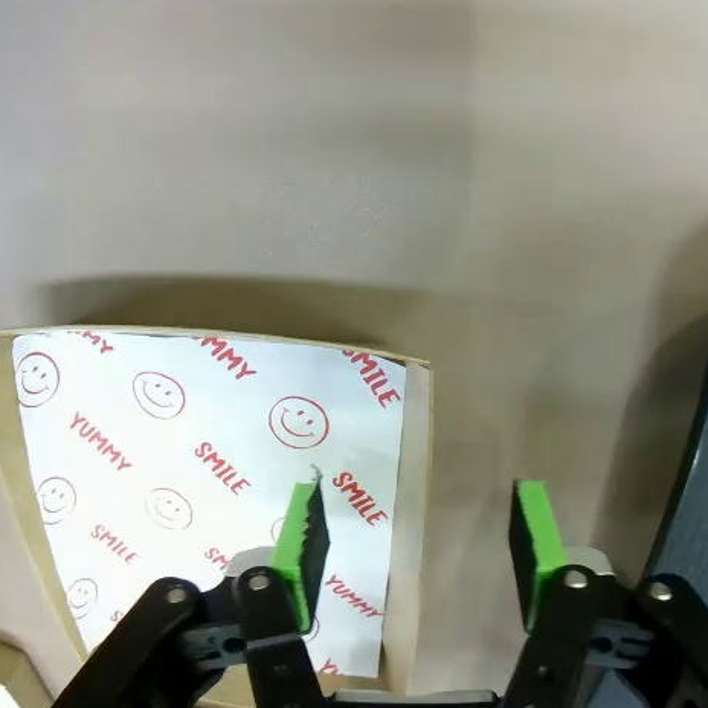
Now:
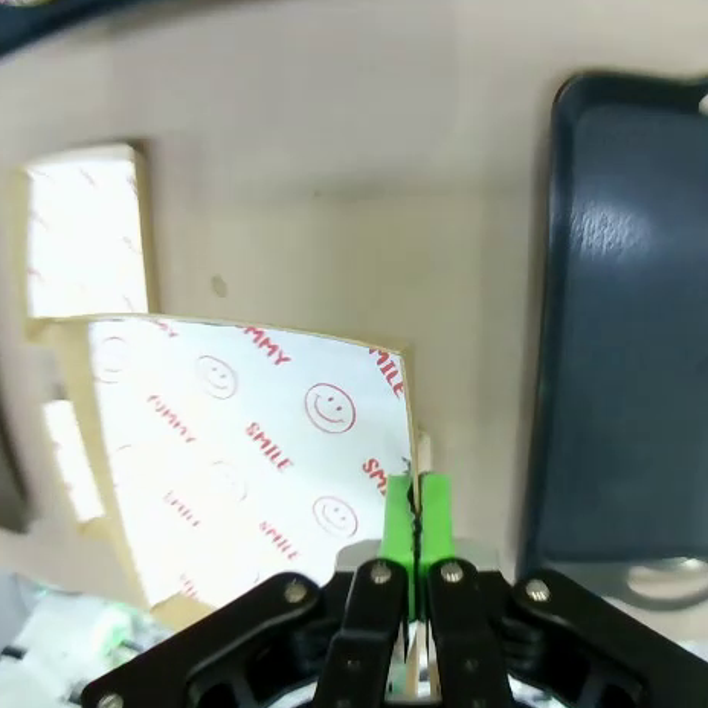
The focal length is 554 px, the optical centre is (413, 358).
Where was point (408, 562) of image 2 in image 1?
on the gripper
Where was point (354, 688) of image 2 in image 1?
on the gripper
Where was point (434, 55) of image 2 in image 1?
[437, 143]
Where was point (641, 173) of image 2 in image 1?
out of view
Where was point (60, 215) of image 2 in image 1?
out of view
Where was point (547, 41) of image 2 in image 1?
[705, 135]
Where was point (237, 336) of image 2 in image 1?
moved
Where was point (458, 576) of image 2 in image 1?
on the gripper
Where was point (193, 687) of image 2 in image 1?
on the gripper
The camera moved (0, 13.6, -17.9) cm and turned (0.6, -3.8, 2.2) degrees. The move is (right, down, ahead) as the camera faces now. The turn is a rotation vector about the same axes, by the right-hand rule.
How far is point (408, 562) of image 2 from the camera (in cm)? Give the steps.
Match in image 1: it moves with the camera, so can't triangulate
Depth by eye ≈ 10.7 cm
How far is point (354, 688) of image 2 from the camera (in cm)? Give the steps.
Match in image 1: it moves with the camera, so can't triangulate
Depth by eye ≈ 7.0 cm
